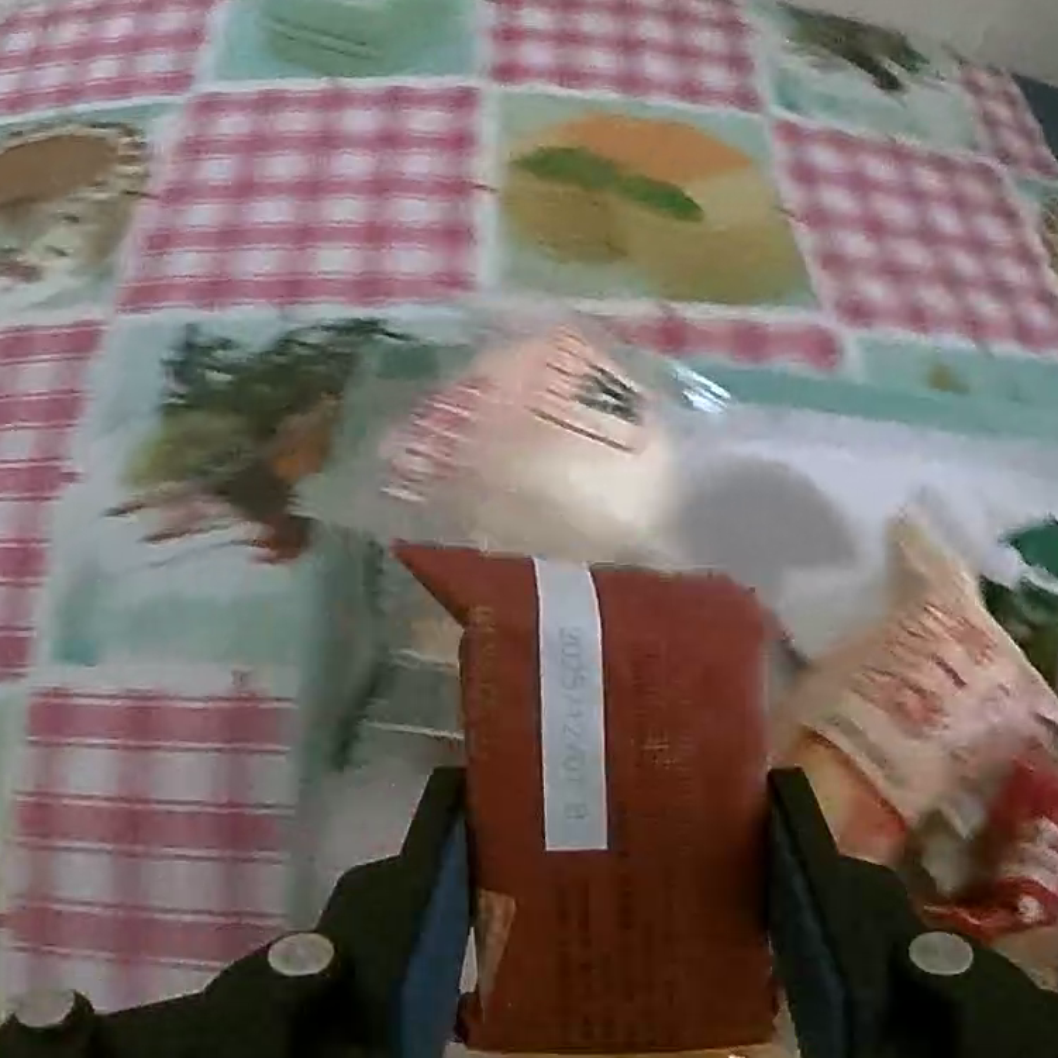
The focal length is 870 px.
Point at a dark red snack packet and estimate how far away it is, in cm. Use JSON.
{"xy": [617, 750], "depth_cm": 10.3}
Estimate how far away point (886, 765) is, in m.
0.16
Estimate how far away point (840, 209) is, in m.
0.32
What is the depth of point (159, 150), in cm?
27.7
